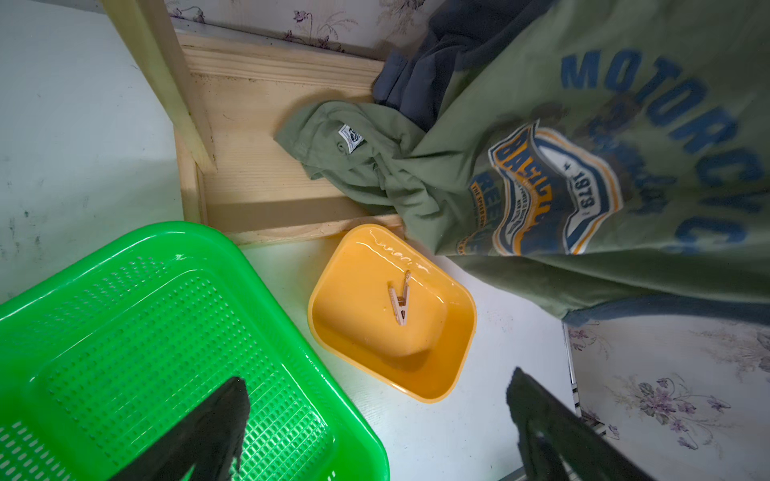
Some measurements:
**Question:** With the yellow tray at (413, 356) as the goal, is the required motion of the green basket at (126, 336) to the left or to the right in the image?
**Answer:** right

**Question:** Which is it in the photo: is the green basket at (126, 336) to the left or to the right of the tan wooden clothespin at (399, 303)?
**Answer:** left

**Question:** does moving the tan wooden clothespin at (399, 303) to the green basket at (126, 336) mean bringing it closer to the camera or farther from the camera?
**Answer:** closer

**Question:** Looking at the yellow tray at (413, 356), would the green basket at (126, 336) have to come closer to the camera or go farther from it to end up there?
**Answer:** farther

